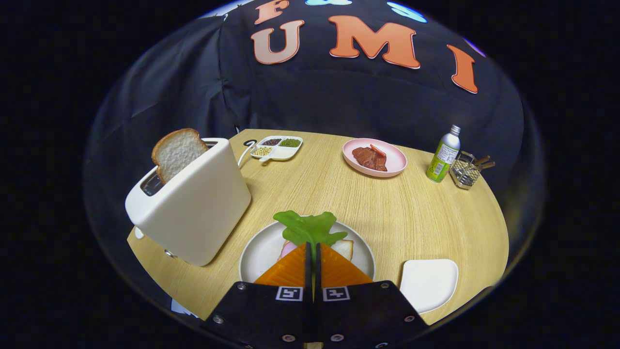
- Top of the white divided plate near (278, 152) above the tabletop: 21mm
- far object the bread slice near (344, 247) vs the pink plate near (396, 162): The pink plate
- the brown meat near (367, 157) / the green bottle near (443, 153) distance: 234mm
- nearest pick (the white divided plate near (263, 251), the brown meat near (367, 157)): The white divided plate
